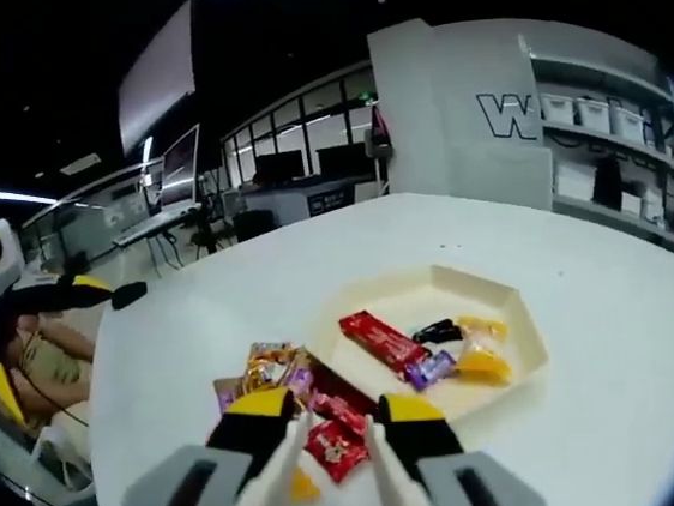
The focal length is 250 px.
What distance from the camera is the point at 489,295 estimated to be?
0.244 meters

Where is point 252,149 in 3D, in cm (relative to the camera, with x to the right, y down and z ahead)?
(-180.3, -228.3, 490.3)

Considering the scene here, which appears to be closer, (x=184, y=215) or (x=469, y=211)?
(x=184, y=215)

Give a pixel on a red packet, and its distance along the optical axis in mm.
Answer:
(336, 446), 125 mm

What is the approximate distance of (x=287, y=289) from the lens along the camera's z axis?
36.9cm

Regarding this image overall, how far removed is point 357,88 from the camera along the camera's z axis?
3035mm

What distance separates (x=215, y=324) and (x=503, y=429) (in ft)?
1.109

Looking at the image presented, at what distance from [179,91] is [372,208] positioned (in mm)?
725

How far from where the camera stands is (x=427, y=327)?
0.217 meters

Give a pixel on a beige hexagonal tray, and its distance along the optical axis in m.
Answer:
[521, 337], 0.175 m

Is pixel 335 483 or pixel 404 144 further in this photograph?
pixel 404 144

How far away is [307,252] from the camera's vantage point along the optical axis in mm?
513

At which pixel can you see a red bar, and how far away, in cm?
(381,339), 20.9 cm

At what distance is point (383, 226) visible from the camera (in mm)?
634

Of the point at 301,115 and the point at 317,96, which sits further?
the point at 301,115

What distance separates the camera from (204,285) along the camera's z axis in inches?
16.70

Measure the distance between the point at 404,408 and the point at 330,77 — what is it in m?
4.010

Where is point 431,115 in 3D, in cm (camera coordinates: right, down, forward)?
(91.8, -137.4, 208.8)

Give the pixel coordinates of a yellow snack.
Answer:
(482,355)

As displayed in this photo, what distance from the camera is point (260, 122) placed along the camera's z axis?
4547mm

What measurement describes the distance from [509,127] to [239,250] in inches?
98.58
